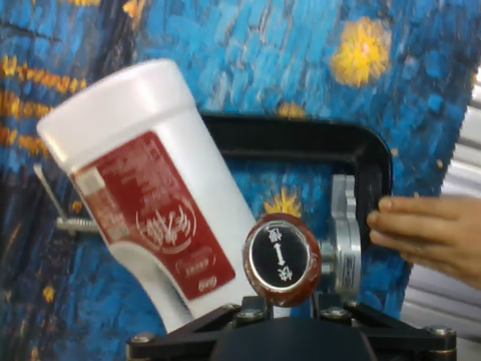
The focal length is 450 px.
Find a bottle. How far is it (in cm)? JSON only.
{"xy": [124, 134], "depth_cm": 34.8}
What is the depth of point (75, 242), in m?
0.48
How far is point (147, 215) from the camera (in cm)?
36.0
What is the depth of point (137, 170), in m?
0.35
